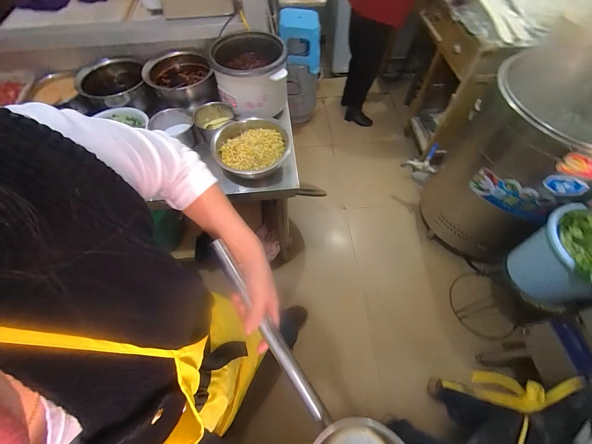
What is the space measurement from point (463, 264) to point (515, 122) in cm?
83.6

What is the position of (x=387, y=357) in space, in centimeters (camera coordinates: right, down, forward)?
(50.1, 74.7, 147.4)

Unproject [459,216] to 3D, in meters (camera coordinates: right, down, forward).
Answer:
(0.904, -0.030, 1.481)

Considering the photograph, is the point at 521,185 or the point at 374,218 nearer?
the point at 521,185

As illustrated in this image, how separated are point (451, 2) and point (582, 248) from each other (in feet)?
5.60

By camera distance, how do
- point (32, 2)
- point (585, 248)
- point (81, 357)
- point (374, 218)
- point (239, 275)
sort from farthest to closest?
point (374, 218), point (32, 2), point (585, 248), point (239, 275), point (81, 357)

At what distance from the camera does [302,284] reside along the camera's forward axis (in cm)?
179.1

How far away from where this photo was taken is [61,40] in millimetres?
1007

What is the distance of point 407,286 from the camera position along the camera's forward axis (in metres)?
1.65

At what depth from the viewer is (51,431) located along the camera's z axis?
6.53 inches

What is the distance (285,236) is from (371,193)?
78.5cm

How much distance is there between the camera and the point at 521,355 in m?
1.14

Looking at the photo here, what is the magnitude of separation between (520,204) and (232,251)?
1238mm

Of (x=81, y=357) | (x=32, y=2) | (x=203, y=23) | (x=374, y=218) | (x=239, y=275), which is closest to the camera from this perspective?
(x=81, y=357)

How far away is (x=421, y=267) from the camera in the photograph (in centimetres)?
167.7

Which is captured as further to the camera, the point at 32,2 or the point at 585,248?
the point at 32,2

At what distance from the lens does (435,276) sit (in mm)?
1629

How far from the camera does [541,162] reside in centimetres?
104.4

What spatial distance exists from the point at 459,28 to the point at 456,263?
1.33m

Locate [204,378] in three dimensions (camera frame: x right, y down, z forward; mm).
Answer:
(-146, 249, 426)

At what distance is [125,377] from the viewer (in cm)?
22.4

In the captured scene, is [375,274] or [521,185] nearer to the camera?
[521,185]

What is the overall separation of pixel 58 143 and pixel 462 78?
1830mm
